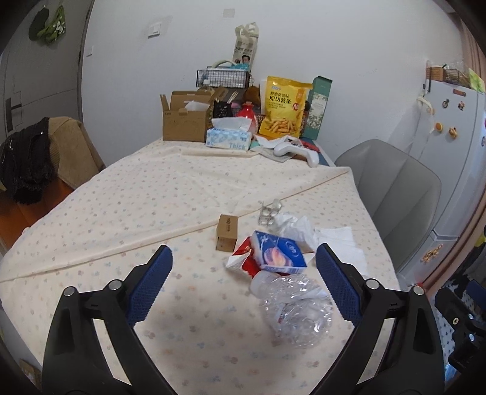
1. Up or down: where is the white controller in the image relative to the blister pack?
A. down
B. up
B. up
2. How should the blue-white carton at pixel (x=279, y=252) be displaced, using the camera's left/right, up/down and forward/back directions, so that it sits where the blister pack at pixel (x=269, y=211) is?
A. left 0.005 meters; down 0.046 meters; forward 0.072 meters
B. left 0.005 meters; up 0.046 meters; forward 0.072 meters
B. left 0.005 meters; up 0.046 meters; forward 0.072 meters
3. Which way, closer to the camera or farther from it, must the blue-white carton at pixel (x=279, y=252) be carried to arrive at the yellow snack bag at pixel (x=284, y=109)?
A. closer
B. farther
B. farther
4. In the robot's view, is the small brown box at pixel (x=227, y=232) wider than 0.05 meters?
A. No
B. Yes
A. No
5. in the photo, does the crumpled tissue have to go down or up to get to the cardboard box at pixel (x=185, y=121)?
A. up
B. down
A. up
